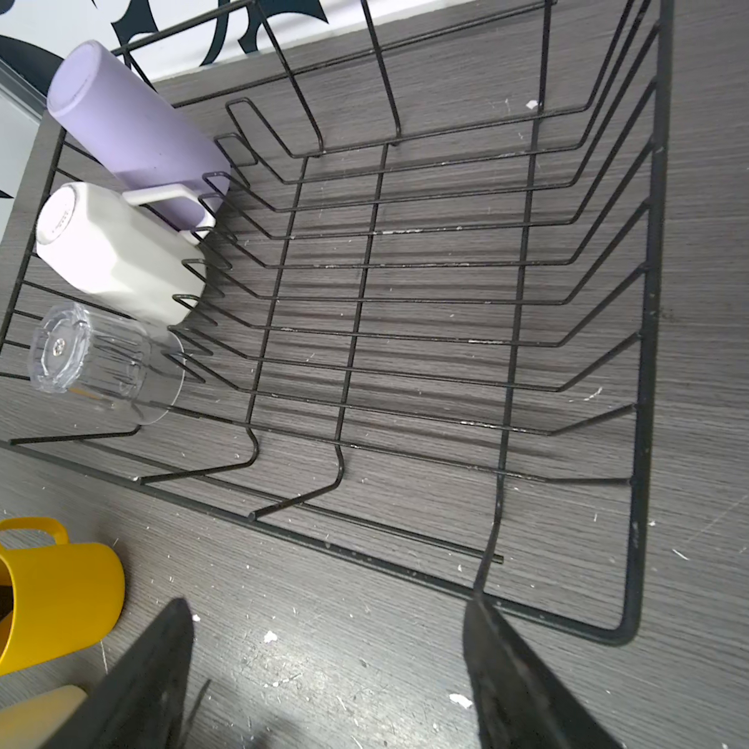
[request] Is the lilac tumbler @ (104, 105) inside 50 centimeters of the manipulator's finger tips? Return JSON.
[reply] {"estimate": true}
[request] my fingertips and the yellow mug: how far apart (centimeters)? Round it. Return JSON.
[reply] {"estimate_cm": 33}
